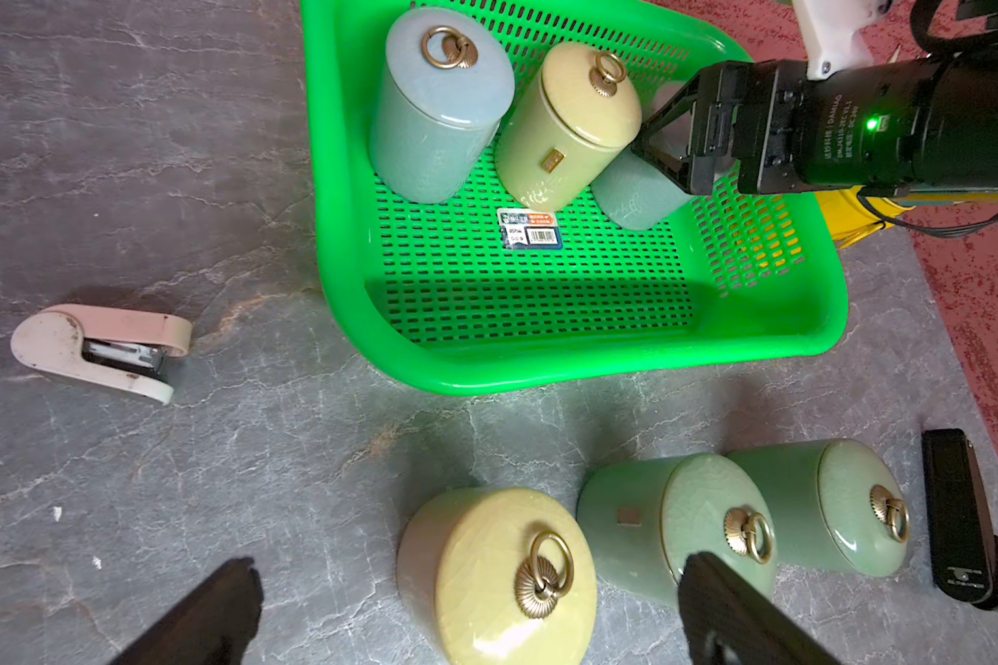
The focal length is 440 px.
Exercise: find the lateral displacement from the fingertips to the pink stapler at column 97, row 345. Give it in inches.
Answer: left by 7.2 inches
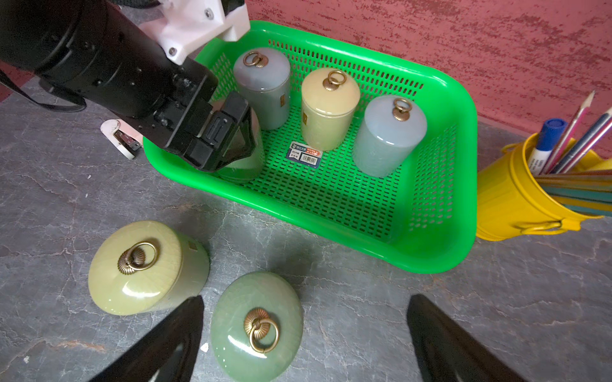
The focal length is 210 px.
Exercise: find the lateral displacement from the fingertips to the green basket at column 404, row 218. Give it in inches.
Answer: right by 5.7 inches
